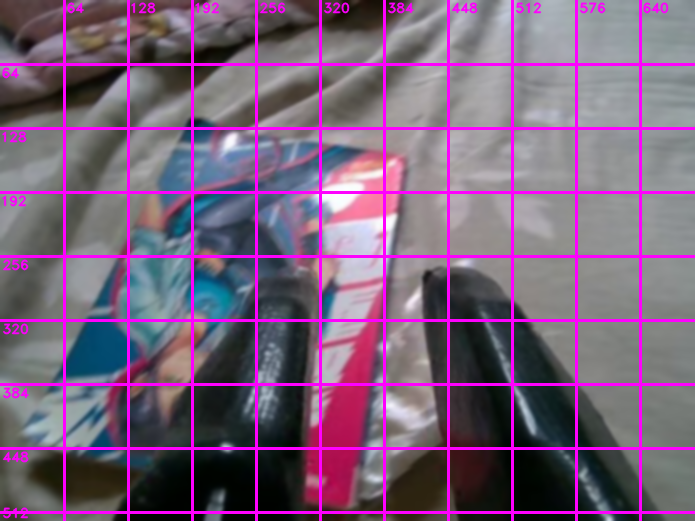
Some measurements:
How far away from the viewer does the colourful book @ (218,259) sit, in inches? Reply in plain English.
Looks like 10 in.
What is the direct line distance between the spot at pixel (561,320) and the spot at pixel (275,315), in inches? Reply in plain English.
About 9 in.
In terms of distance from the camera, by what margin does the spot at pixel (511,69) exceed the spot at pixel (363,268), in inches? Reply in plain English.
It's 4 in deeper.
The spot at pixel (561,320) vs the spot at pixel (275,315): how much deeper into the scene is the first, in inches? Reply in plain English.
The spot at pixel (561,320) is 7 in farther back.
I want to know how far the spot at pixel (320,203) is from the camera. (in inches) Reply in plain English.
Roughly 11 in from the viewpoint.
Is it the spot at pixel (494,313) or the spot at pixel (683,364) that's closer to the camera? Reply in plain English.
It's the spot at pixel (494,313).
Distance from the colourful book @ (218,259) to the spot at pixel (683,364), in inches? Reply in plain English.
Around 10 in.
